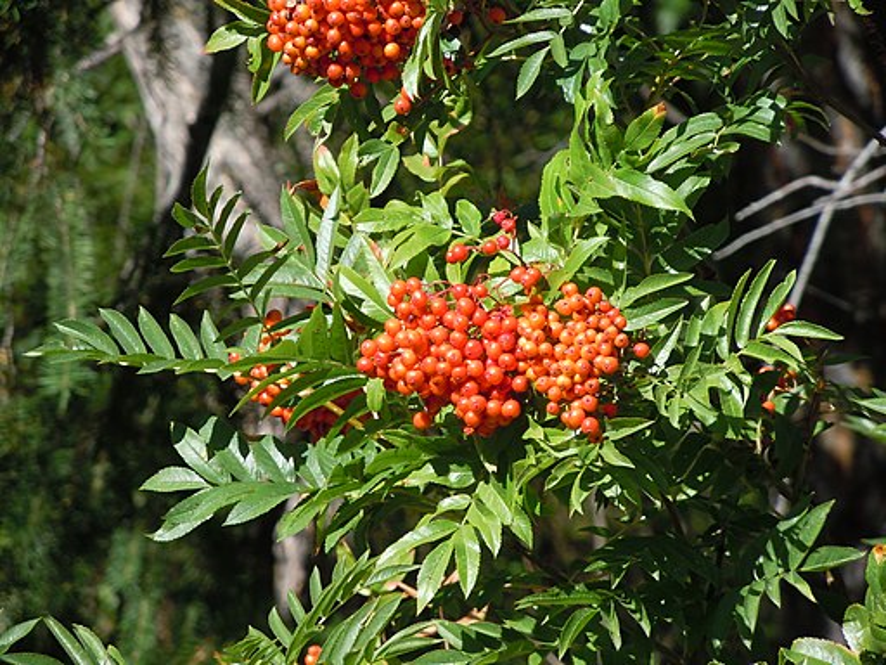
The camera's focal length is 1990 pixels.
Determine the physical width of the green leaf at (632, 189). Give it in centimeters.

~1.4 cm.

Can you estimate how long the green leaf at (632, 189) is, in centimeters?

~5.1 cm.

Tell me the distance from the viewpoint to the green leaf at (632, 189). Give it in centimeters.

~93.6 cm.

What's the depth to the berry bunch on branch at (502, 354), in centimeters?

~90.7 cm.

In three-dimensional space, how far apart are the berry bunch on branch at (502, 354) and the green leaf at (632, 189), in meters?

~0.103 m.

